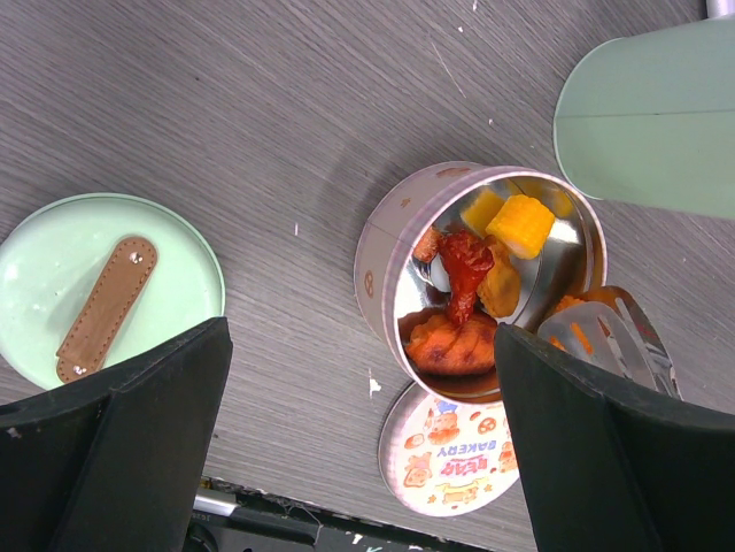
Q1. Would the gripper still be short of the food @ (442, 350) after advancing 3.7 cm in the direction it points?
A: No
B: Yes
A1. B: Yes

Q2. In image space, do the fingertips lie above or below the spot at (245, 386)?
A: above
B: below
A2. A: above

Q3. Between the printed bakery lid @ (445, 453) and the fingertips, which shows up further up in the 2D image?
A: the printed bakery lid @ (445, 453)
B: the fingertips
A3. B: the fingertips

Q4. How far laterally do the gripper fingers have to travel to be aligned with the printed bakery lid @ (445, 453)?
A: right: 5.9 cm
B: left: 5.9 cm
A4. A: right: 5.9 cm

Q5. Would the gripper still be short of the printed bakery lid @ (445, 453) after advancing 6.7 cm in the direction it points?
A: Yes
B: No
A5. B: No

